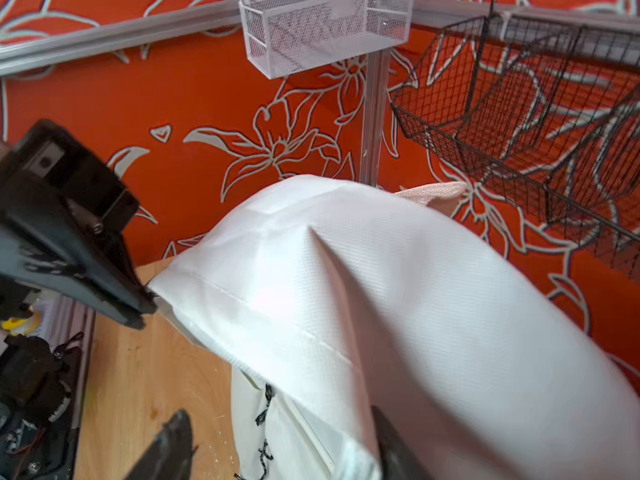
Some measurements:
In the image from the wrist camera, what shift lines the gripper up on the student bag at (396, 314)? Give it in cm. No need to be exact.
right 4, then up 2

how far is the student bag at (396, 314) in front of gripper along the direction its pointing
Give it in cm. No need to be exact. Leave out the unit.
3

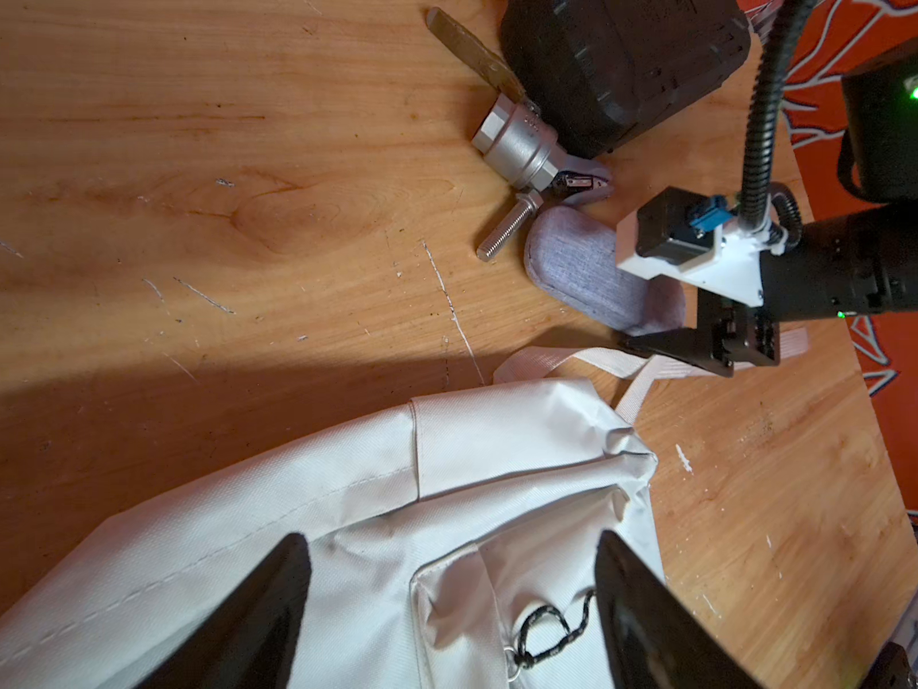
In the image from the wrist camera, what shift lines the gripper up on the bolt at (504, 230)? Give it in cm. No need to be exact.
right 4, then up 2

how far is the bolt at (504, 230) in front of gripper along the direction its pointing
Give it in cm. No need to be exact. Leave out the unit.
23

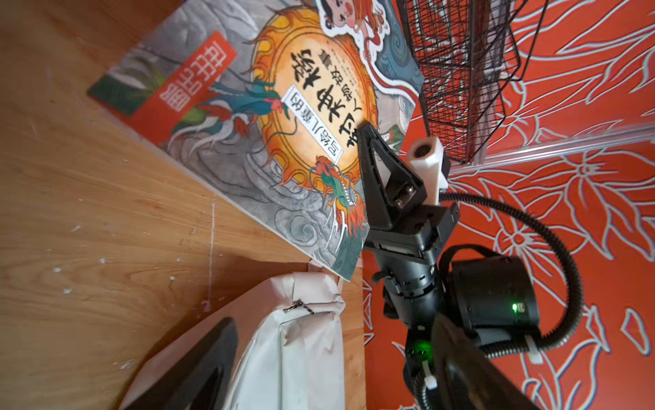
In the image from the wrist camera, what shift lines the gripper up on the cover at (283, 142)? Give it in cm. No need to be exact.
left 3, then up 5

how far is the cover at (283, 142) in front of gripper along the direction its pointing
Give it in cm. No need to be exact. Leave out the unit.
8

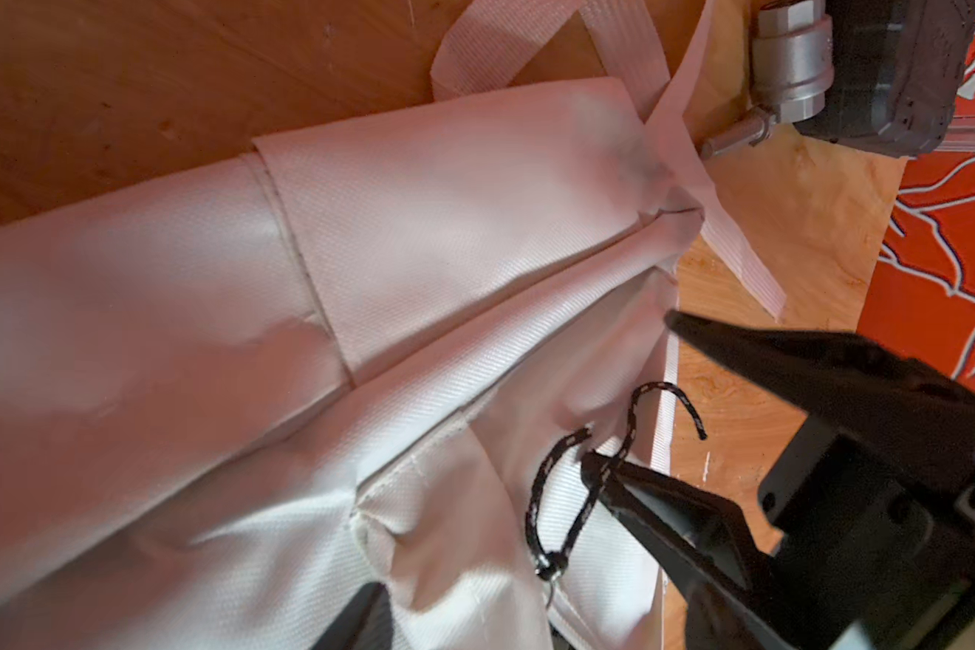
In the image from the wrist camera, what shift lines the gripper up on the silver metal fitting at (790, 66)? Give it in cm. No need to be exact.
right 16, then up 8

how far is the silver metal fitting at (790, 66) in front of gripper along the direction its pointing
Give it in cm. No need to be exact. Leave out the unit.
27

